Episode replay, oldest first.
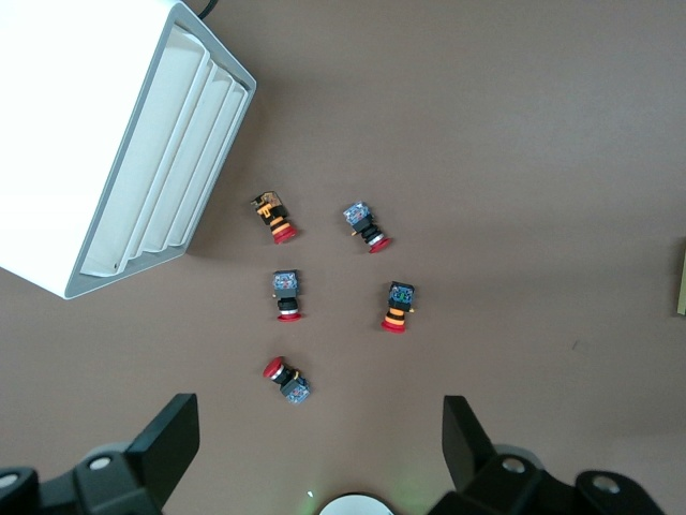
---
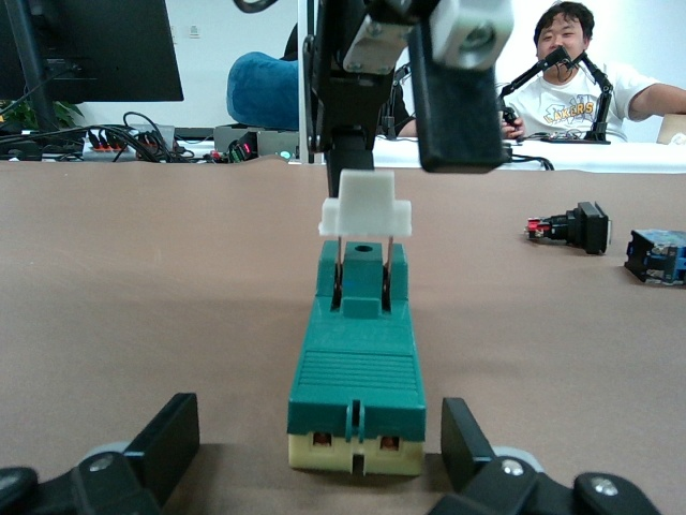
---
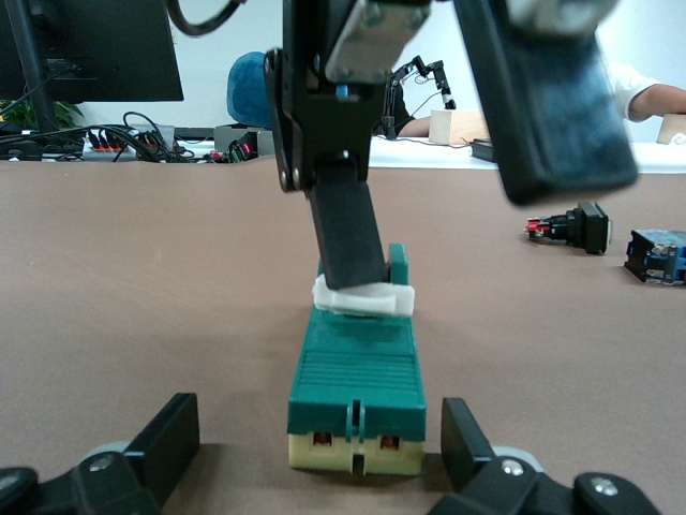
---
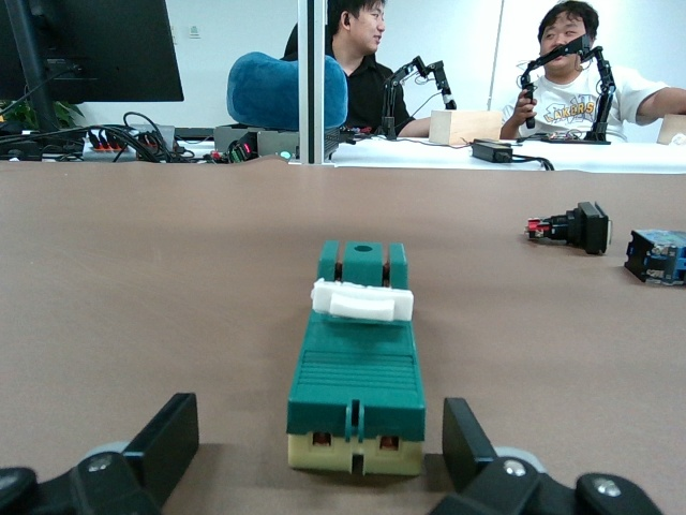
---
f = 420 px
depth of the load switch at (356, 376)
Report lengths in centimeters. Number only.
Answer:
13.9
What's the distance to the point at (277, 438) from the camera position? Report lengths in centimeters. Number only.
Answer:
15.0
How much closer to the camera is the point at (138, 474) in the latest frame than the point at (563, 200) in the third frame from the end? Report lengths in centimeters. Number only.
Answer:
41.1
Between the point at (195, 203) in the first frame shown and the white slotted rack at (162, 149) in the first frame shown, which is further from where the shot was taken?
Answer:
point at (195, 203) in the first frame shown
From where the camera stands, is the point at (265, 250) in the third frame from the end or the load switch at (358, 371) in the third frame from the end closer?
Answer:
load switch at (358, 371) in the third frame from the end
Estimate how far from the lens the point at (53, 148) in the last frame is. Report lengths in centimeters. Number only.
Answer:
81.7
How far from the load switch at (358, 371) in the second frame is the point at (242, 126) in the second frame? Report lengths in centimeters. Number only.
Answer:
86.3
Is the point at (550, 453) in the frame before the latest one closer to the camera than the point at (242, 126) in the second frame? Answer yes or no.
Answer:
yes
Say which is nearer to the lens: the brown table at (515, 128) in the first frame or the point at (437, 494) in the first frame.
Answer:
brown table at (515, 128) in the first frame
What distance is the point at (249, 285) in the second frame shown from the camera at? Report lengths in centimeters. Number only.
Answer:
26.9
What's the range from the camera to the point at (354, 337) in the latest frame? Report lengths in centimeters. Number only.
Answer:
16.0
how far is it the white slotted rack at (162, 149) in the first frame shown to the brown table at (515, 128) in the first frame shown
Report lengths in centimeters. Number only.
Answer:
48.9
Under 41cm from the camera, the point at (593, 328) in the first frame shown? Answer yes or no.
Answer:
no
